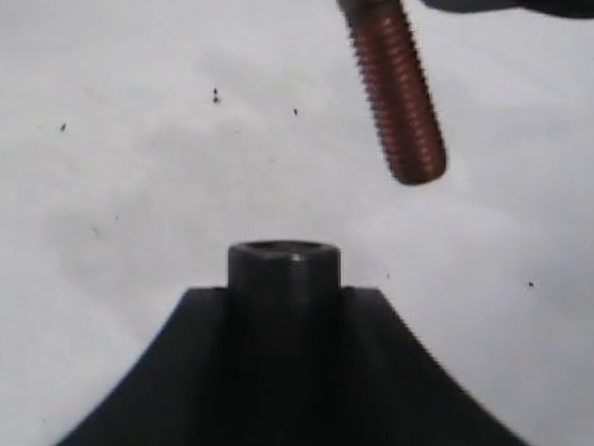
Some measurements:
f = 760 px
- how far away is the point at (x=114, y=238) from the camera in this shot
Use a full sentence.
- The depth of the point at (x=114, y=238) is 29.8 cm.
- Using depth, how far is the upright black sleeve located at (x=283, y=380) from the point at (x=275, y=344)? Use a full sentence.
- Going straight from the upright black sleeve located at (x=283, y=380) to the point at (x=275, y=344) covers 0.5 cm.
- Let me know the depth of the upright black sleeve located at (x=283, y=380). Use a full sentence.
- The z-distance from the camera to the upright black sleeve located at (x=283, y=380) is 10.8 cm.
